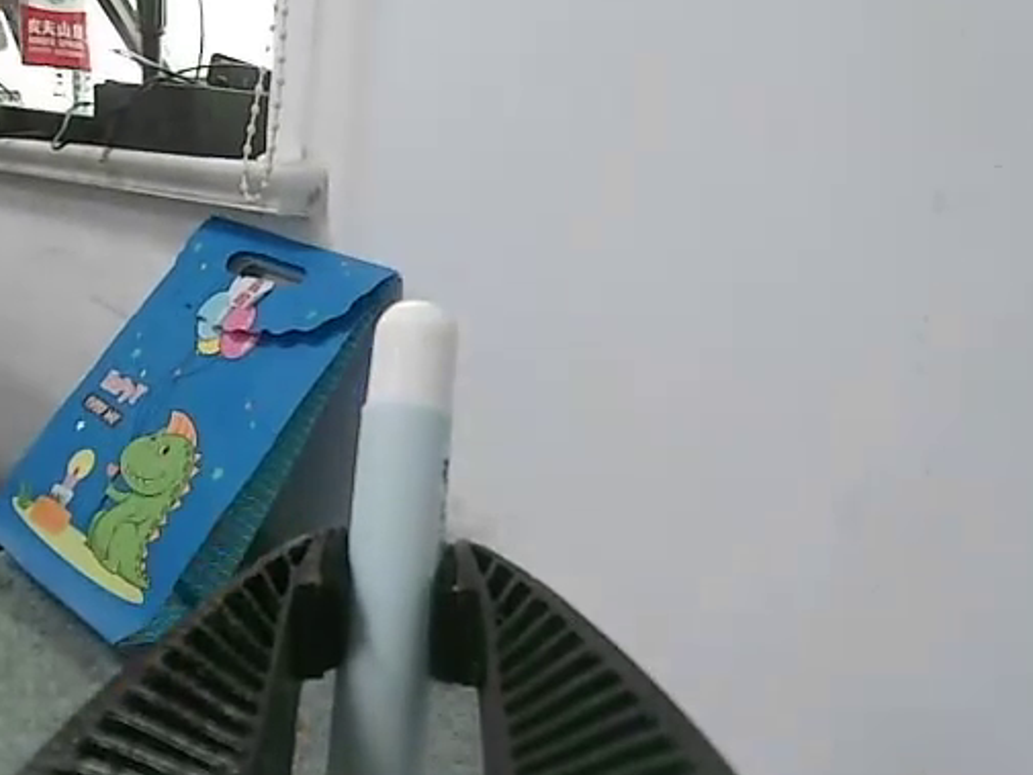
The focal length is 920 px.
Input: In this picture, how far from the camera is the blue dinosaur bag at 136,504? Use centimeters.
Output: about 55.7 cm
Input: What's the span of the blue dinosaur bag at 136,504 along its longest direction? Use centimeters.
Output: about 26.3 cm
